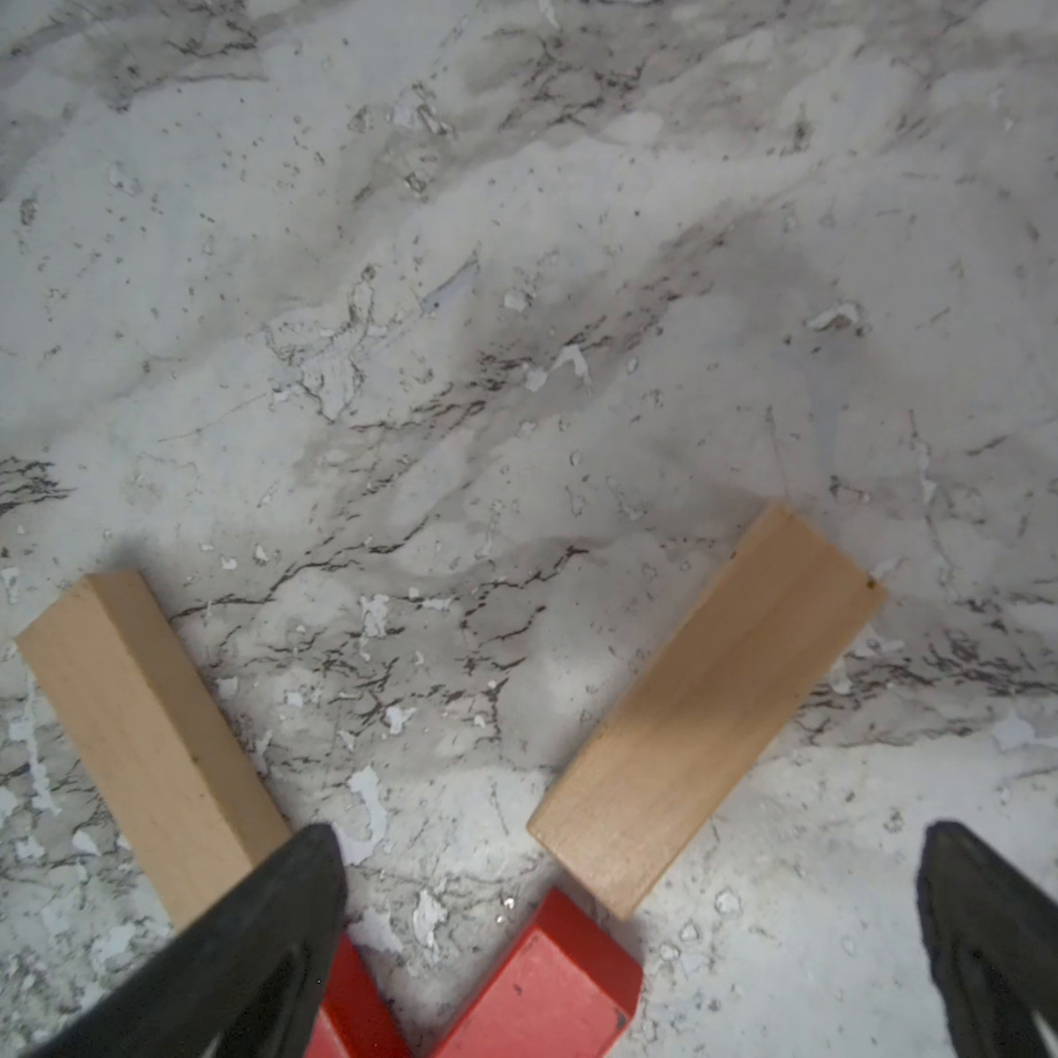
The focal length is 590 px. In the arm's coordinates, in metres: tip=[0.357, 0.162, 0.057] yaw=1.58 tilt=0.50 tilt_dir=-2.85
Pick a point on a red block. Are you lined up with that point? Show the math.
Red block: pixel (555, 1004)
Spot straight below the gripper: (642, 775)
Offset right in the image ≈ -0.019 m
Offset up in the image ≈ -0.050 m
Image right, in the arm's axes = (cos(yaw), sin(yaw)) = (cos(1.58), sin(1.58)) = (-0.009, 1.000)
Image up, in the arm's axes = (-sin(yaw), cos(yaw)) = (-1.000, -0.009)
Move = offset right × image right + offset up × image up = -0.019 × (-0.009, 1.000) + (-0.050) × (-1.000, -0.009) = (0.050, -0.019) m
Target = tip + move = (0.357, 0.162) + (0.050, -0.019) = (0.407, 0.143) m
Length of the move = √(0.050² + (-0.019)²) = 0.053 m
Lined up (within 0.02 m)? 0.053 ≥ 0.02, so no
